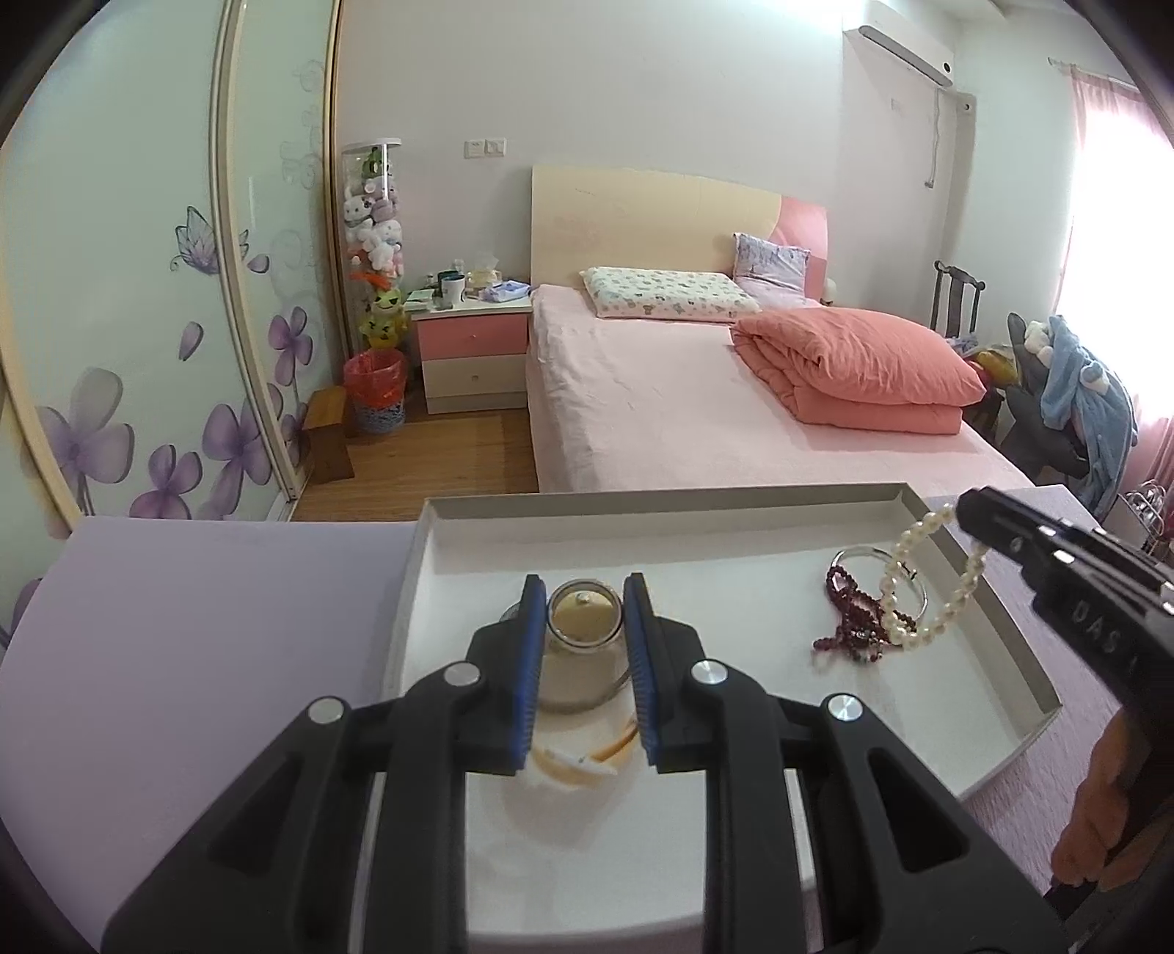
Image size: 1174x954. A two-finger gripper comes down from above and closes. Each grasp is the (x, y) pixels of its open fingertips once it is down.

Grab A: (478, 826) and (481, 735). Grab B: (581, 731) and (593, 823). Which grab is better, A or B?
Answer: B

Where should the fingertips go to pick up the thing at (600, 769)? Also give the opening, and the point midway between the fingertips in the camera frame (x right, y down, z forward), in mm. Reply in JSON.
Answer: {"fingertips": [[575, 737], [591, 820]], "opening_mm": 36, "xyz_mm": [-1, 113, 144]}

